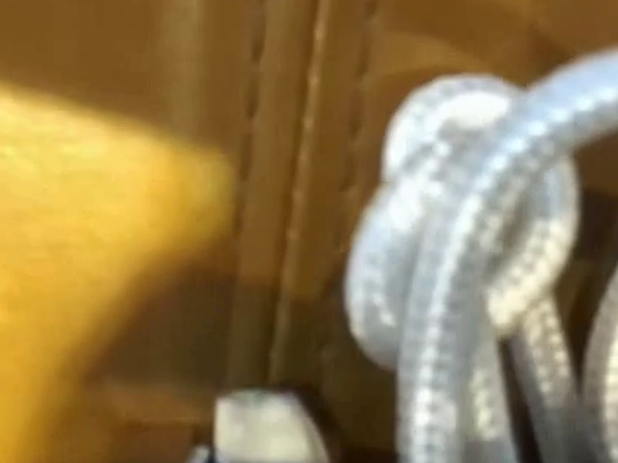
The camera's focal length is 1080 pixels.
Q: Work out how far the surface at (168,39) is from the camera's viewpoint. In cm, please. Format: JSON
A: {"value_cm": 12.4}
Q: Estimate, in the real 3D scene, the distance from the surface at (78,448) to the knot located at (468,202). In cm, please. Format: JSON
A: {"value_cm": 6.0}
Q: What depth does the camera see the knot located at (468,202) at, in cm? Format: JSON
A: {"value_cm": 11.2}
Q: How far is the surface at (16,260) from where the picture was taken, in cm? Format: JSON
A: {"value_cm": 13.1}
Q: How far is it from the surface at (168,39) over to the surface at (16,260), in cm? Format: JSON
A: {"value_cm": 3.2}
